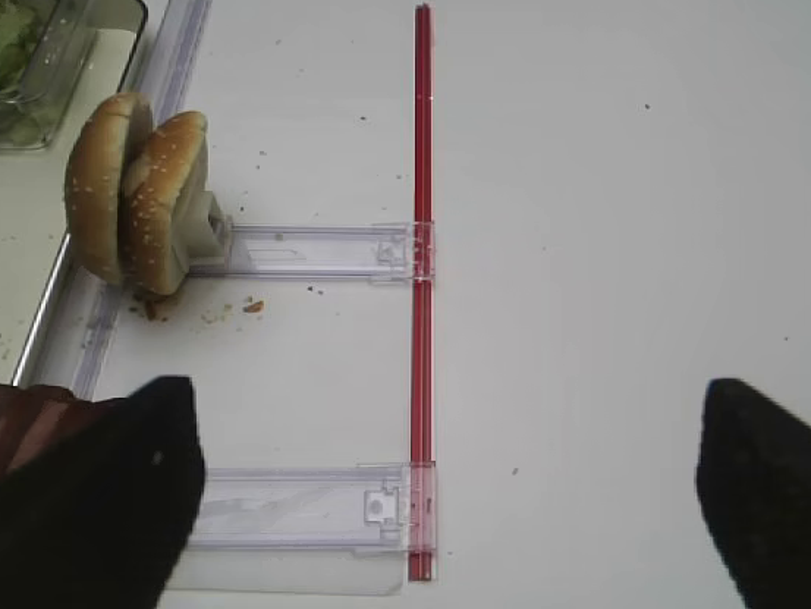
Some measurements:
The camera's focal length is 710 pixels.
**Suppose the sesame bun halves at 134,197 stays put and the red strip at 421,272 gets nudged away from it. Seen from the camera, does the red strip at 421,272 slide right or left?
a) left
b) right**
b)

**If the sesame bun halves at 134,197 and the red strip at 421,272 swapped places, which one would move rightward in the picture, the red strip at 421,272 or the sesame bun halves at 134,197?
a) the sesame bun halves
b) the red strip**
a)

